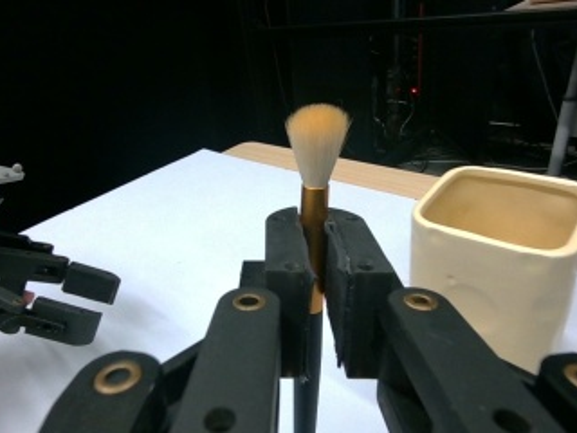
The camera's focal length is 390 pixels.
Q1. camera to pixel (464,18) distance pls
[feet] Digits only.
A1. 3.1

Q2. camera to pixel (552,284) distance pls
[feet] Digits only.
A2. 0.6

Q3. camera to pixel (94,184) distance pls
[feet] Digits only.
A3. 4.5

